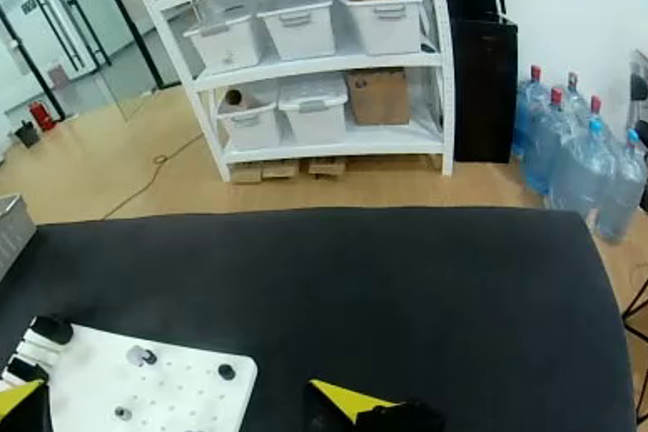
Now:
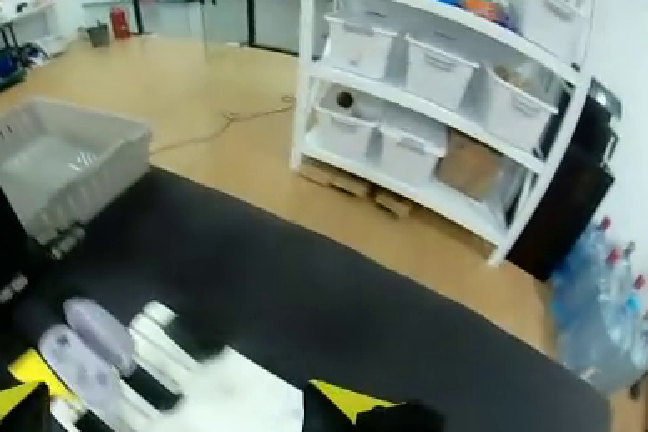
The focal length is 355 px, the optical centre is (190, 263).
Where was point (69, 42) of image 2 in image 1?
[4, 151]
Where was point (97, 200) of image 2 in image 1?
[0, 266]
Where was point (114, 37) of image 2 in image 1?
[41, 131]
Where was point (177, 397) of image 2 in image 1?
[42, 370]
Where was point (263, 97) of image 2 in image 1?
[183, 130]
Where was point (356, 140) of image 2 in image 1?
[265, 128]
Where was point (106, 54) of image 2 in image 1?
[40, 149]
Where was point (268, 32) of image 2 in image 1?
[170, 69]
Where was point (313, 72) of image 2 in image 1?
[197, 88]
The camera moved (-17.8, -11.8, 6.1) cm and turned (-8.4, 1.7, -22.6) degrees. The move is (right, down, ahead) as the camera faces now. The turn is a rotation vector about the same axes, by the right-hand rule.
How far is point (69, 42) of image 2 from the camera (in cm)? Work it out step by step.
Same point in image 1: (4, 151)
Lens distortion: too large to triangulate
Estimated depth ≈ 390.1 cm
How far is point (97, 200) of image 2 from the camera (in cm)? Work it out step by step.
Same point in image 1: (0, 266)
Lens distortion: too large to triangulate
Estimated depth ≈ 46.4 cm
